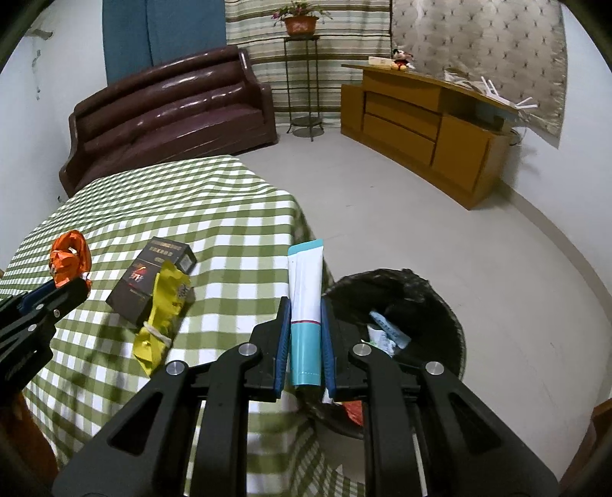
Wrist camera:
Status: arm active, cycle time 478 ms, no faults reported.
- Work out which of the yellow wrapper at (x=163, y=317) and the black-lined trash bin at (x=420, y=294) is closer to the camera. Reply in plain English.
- Closer: the yellow wrapper
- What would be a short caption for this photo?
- Robot gripper holding a tube over a bin
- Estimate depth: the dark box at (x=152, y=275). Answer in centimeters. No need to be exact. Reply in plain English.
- Estimated at 17 cm.
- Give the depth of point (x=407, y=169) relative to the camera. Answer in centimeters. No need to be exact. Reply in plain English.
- About 146 cm from the camera.
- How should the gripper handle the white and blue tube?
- Grip it gently so it doesn't get squeezed or slip out.
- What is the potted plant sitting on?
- The potted plant is on a tall, thin dark stand.
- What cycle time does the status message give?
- 478 ms
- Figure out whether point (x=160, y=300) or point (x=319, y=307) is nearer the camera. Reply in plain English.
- Should be point (x=319, y=307).
